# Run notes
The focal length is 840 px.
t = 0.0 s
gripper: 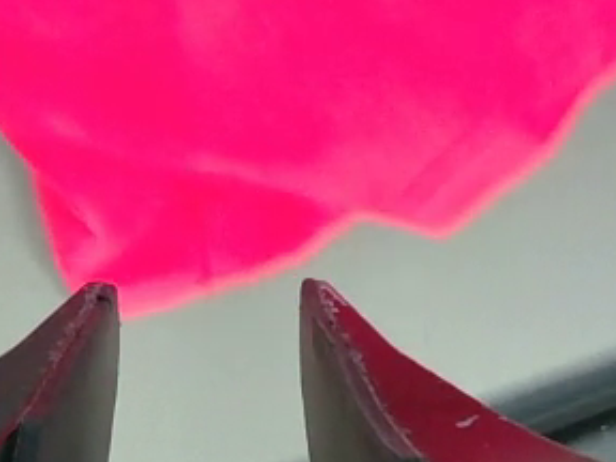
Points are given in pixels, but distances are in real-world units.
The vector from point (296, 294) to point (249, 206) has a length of 4.9cm.
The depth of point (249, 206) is 25.6cm.
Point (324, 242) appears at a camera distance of 29.0cm.
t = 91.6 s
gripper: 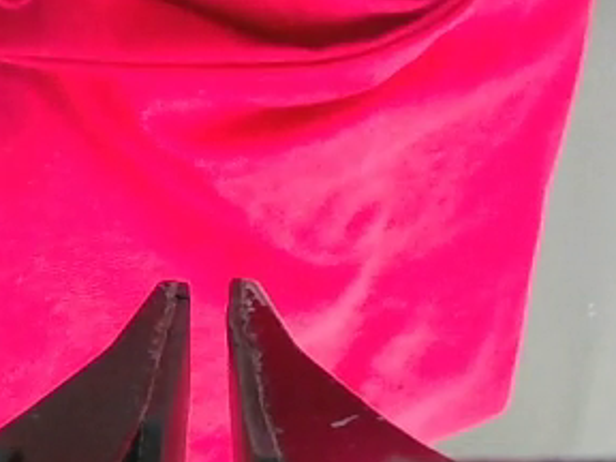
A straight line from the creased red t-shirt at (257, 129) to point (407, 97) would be 5.1cm long.
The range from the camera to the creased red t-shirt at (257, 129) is 20.9cm.
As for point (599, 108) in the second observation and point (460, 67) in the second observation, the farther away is point (599, 108) in the second observation.
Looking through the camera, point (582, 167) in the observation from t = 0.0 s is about 32.7cm away.
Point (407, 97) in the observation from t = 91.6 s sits 23.8cm from the camera.
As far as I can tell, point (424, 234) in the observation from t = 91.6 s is 27.3cm from the camera.
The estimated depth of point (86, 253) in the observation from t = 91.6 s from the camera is 19.8cm.
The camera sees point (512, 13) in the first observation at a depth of 25.2cm.
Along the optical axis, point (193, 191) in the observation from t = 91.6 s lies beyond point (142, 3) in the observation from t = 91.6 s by 3.7cm.
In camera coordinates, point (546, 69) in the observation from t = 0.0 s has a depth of 26.7cm.
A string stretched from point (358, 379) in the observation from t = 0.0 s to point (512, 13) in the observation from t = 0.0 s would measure 18.1cm.
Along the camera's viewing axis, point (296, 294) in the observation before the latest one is 29.3cm out.
